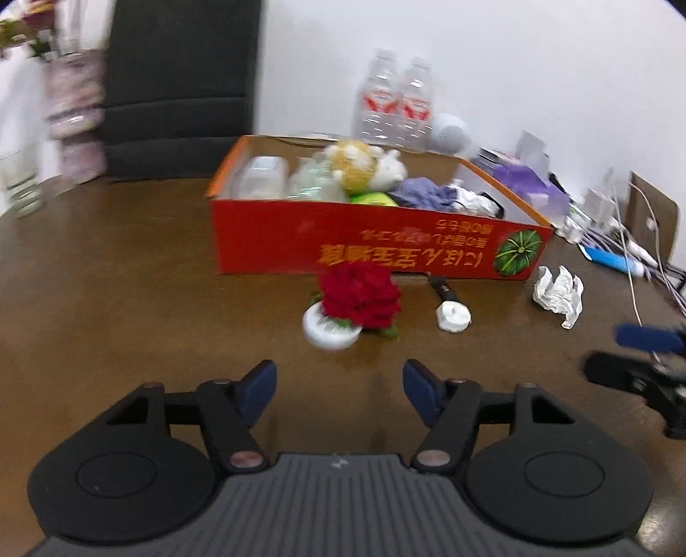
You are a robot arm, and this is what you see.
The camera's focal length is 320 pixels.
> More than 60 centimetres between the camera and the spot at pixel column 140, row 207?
no
